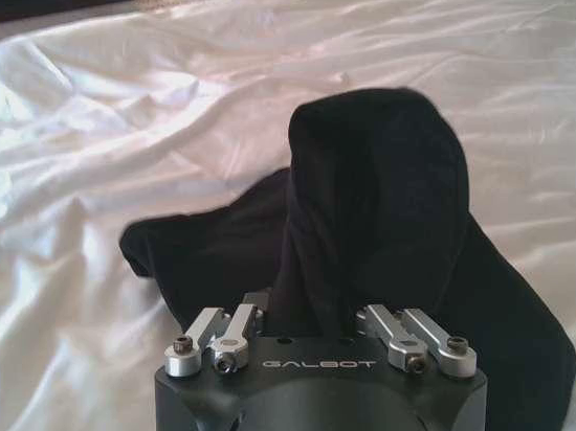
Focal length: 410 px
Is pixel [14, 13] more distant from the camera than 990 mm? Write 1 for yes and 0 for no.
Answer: 1
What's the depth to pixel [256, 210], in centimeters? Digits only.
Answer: 34.7
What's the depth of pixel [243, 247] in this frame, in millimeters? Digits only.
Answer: 316
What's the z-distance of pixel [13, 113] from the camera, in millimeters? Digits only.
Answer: 464
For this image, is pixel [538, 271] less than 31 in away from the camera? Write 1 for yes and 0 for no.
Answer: 1
